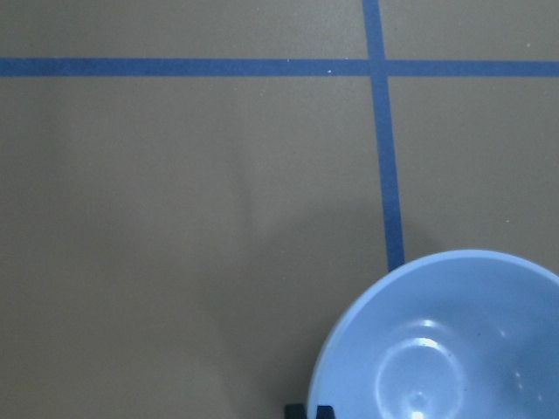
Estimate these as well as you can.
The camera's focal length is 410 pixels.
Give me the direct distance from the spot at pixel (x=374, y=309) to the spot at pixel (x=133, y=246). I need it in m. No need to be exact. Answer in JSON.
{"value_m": 0.12}
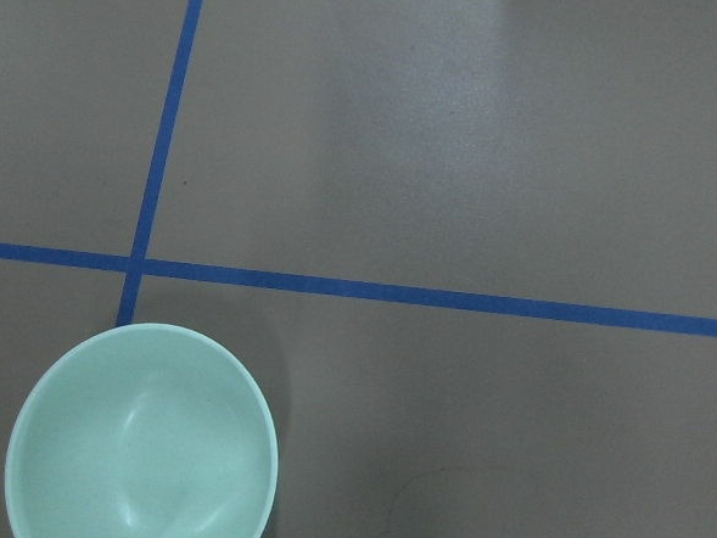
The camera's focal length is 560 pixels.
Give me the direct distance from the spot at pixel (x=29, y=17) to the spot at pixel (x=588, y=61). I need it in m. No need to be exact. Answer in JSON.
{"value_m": 0.39}
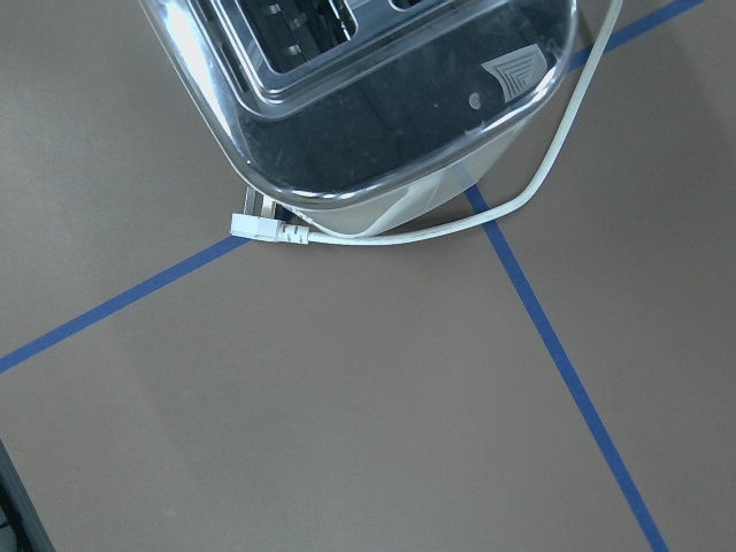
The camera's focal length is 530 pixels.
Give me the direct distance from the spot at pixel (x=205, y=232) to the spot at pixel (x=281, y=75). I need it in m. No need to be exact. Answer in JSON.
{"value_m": 0.21}
